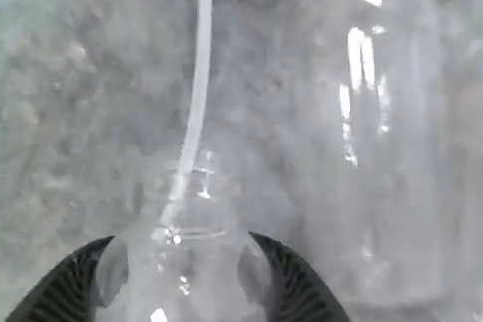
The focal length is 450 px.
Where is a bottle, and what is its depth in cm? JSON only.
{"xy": [363, 35], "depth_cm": 15.1}
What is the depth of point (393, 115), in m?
0.156
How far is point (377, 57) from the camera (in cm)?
15.3
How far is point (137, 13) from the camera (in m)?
0.144
